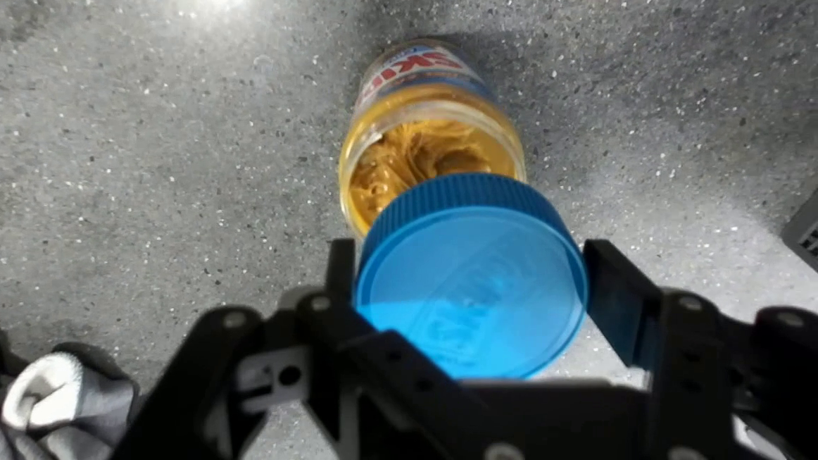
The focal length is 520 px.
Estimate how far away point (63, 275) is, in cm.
36.6
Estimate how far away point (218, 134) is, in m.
0.314
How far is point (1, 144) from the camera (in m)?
0.323
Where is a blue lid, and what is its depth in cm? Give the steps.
Location: (472, 270)
Opposite edges: (383, 212), (574, 335)
Size in the image = sqrt((574 - 383)^2 + (335 - 212)^2) = 227 px
Physical size ≈ 7.3 cm
Depth = focal length * physical size / size in the image = 520 * 7.3 / 227 = 16.7 cm
